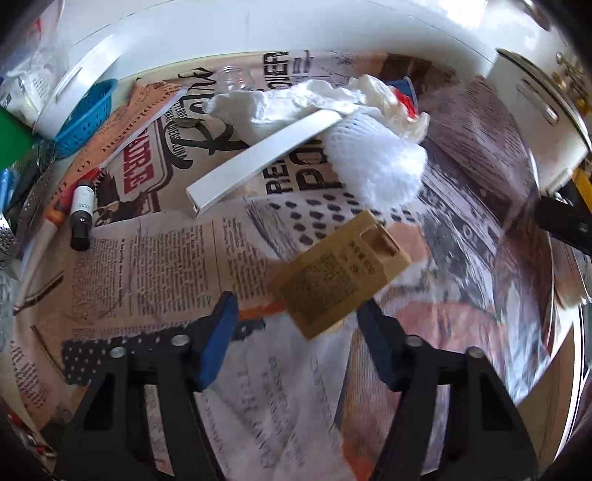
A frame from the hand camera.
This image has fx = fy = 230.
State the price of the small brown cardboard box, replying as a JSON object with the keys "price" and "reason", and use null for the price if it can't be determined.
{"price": null, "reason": "The photo doesn't show what the box cost."}
Looking at this photo, is the point at pixel 342,272 or the spot at 196,218 farther from where the picture was taken?
Looks like the spot at 196,218.
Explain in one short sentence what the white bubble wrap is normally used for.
It is normally used to cushion and protect fragile items during packing or shipping.
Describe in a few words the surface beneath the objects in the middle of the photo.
A surface covered with printed newspaper
